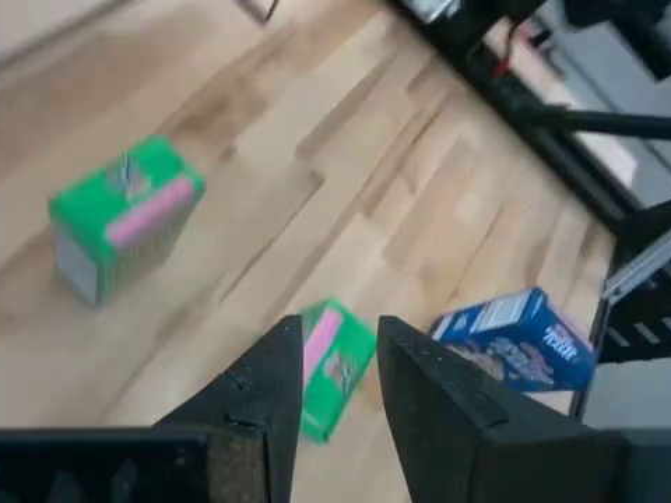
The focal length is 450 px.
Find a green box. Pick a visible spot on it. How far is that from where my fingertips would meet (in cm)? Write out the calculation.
Where the fingertips would meet: at (342, 335), depth ≈ 11.0 cm
Green box: at (338, 337), depth ≈ 25.7 cm
Ahead = object depth - fingertip depth = 25.7 - 11.0 = 14.7 cm
Right of the fingertips ≈ 1.2 cm
Down from the fingertips ≈ 2.7 cm
Total distance = √(ahead² + right² + down²) = √(14.7² + 1.2² + 2.7²) = 15.0 cm
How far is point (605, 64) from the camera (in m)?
2.535
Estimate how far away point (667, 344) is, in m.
0.678
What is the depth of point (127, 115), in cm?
37.6
